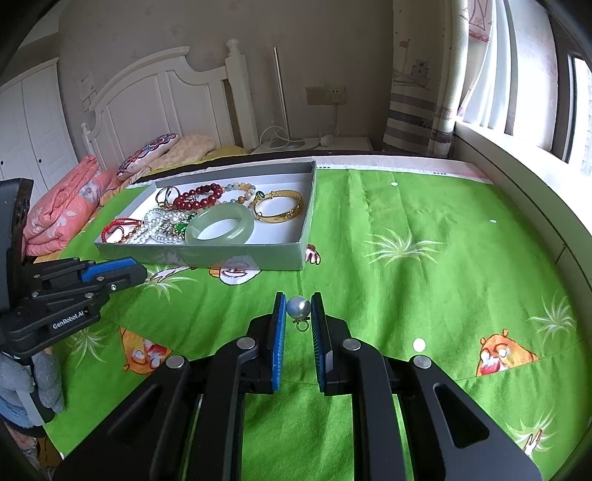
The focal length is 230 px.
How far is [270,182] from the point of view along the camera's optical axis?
1.033 feet

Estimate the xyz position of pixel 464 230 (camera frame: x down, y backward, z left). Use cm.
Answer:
(-1.6, -20.1, -18.2)

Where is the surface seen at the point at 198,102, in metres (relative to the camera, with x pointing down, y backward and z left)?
(-0.714, -0.904, 0.502)

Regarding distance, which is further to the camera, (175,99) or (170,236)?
(175,99)

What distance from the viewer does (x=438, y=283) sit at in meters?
0.157

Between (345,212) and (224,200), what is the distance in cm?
16.4

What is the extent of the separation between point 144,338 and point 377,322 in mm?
188

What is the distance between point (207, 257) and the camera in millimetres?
195

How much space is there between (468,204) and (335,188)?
7.33 inches

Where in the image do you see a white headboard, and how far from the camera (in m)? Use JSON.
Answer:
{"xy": [167, 107], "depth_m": 0.928}

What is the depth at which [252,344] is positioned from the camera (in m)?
0.076

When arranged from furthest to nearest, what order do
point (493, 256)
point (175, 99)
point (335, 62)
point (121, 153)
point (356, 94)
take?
1. point (121, 153)
2. point (175, 99)
3. point (356, 94)
4. point (335, 62)
5. point (493, 256)

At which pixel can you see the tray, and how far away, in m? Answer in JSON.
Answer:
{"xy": [207, 255], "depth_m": 0.194}

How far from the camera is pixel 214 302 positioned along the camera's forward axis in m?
0.176

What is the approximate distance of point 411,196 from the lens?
0.860ft

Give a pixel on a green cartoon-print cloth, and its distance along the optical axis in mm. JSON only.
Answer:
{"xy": [407, 278], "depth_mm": 168}

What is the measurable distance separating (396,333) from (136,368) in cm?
19.9

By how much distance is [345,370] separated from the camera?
0.069 m

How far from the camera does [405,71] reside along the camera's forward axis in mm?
486

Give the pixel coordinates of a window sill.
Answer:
[518, 178]

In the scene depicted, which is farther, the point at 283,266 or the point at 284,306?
the point at 283,266
